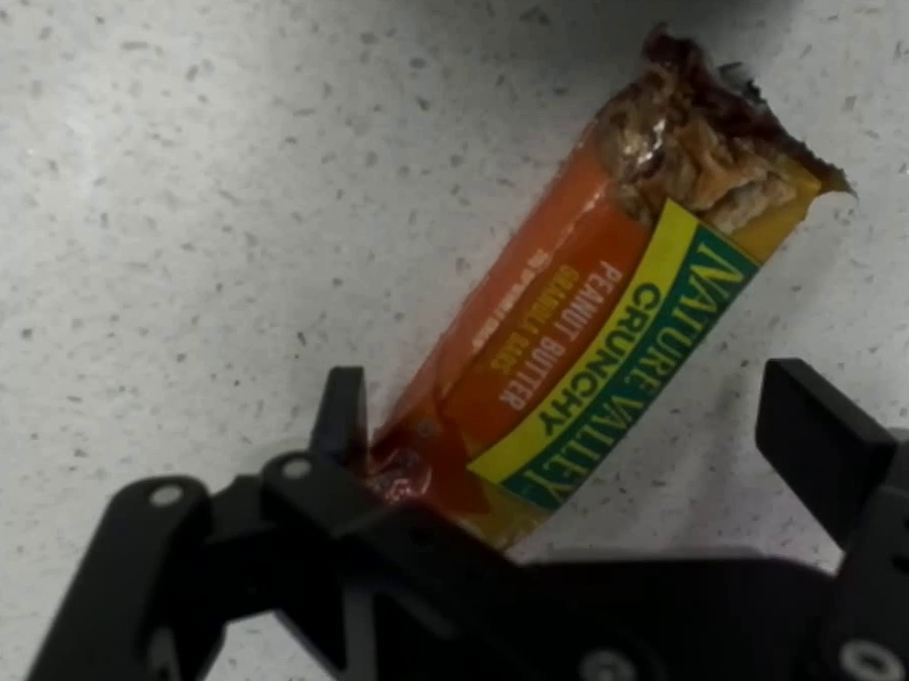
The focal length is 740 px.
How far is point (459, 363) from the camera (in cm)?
15.1
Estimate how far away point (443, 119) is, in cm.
15.3
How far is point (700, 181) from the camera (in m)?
0.14
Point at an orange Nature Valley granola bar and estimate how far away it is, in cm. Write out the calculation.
Location: (684, 188)
Edges: (507, 245), (679, 365)
Size in pixels = √((679 - 507)² + (365 - 245)²) = 210 px
Real size ≈ 4.3 cm
Depth = focal length · real size / size in pixels = 740 · 4.3 / 210 = 15.2 cm
